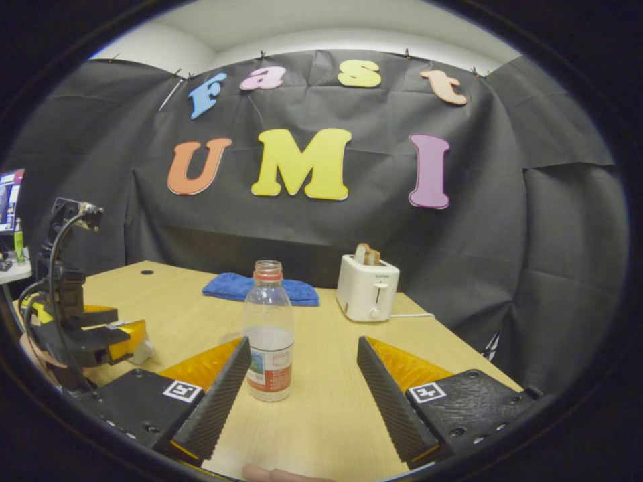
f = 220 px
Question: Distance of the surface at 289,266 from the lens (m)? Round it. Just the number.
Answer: 0.77

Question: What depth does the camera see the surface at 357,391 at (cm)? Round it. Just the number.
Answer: 24

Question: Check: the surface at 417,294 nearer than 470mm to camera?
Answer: No

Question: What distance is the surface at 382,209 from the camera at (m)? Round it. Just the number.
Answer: 0.70

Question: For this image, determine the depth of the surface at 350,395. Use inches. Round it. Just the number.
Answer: 9

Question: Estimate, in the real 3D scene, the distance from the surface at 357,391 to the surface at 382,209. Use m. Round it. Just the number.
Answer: 0.61

